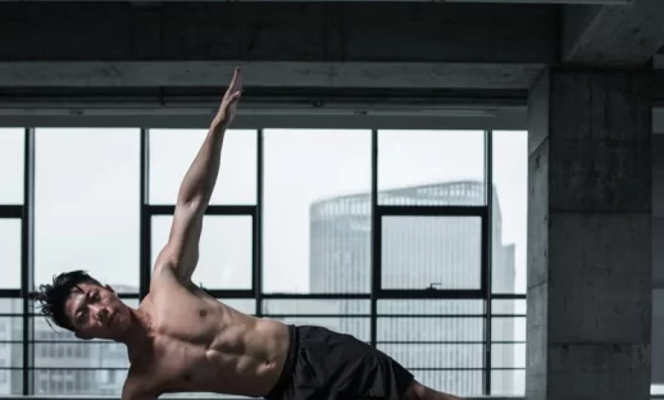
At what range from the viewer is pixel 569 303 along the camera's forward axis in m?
8.06

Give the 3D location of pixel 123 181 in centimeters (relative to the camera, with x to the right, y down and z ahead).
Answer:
(-215, -19, 1073)

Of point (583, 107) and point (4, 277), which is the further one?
point (4, 277)

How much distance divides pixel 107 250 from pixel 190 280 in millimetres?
7094

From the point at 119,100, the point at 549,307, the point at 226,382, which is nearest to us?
the point at 226,382

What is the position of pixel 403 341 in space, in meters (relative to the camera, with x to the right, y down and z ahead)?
(0.73, 1.45, 10.72)

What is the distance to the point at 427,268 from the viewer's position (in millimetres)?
10708

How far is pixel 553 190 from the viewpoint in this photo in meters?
8.12

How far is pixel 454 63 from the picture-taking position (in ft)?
26.8

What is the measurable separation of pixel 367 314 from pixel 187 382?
7.17 meters

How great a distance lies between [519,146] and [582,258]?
2925mm

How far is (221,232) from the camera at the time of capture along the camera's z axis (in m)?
10.7

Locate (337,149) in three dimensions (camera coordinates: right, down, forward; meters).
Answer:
(0.06, -0.52, 10.82)

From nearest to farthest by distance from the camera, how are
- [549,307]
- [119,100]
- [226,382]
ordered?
1. [226,382]
2. [549,307]
3. [119,100]

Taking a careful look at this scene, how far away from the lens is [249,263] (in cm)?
1067

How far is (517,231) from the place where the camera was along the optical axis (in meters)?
10.6

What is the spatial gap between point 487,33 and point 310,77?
1429mm

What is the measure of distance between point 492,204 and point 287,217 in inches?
82.6

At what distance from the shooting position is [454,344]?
35.3 feet

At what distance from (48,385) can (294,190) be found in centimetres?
330

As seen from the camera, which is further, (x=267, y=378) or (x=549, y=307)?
(x=549, y=307)

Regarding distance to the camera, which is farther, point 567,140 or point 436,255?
point 436,255

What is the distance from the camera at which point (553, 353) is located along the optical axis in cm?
800
